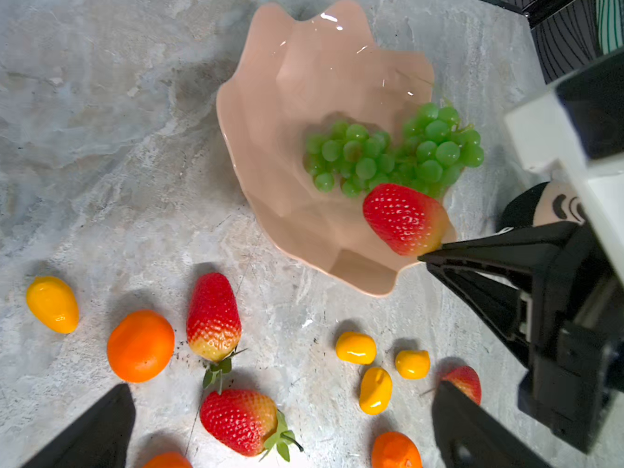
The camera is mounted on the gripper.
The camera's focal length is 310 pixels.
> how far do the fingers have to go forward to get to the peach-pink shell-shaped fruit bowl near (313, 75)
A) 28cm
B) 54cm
A)
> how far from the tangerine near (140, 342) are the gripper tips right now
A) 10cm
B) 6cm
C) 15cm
C)
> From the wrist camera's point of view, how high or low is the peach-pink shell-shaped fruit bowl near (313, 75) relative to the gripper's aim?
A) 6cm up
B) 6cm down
A)
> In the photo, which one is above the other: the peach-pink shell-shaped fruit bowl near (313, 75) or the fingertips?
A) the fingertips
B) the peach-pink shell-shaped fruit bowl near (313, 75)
B)
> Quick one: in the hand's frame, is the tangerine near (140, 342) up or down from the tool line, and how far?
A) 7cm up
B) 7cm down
B)
